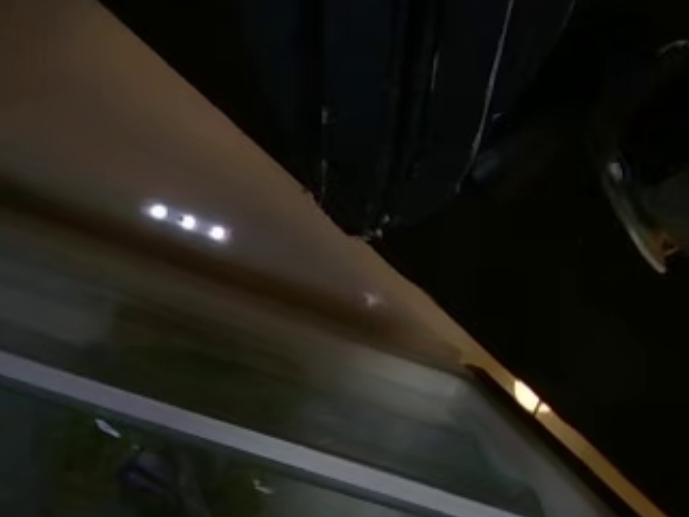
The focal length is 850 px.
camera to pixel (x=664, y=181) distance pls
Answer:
The depth is 42.8 centimeters.
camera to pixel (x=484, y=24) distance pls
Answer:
The depth is 7.7 centimeters.
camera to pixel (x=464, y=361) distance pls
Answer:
The depth is 80.1 centimeters.
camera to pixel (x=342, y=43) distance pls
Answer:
The depth is 7.7 centimeters.
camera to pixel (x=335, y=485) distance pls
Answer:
The depth is 49.4 centimeters.
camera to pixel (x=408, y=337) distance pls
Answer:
The depth is 83.4 centimeters.
